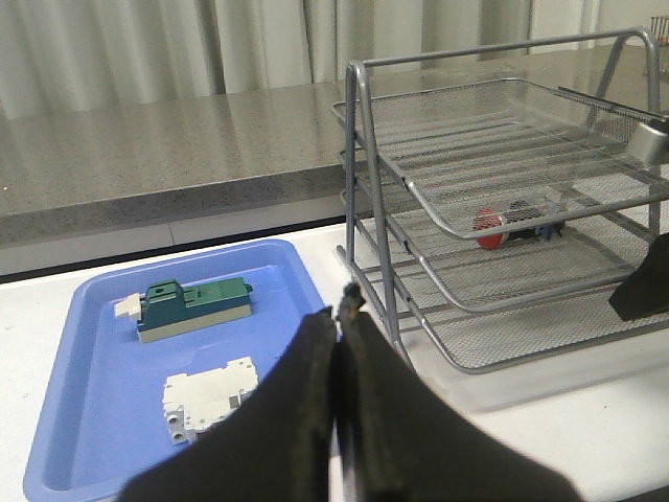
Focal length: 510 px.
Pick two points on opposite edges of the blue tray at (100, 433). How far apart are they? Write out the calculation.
Physical size ≈ 31.5 cm
Edges: (36, 430), (297, 256)
Size in pixels = √((297 - 36)² + (430 - 256)²) = 314 px
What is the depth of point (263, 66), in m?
1.249
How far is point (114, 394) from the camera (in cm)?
48.1
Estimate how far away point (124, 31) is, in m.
1.149
